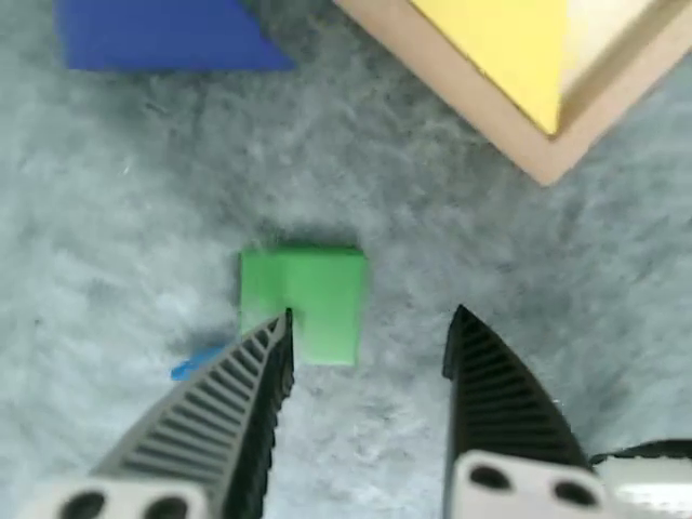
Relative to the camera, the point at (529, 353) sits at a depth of 0.19m.
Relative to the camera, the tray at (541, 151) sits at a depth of 0.13m.
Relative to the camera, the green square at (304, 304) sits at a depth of 0.15m.
